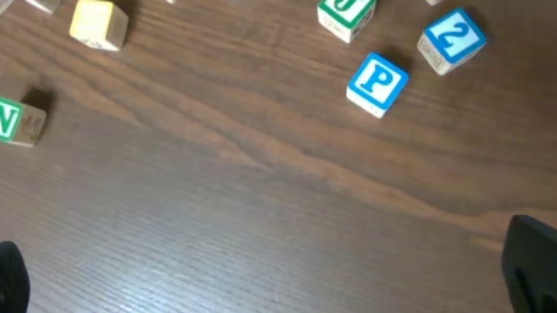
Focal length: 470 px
the yellow-faced cube at [100, 20] sideways distance from gripper (meters; use signs: + is right) ... -0.115
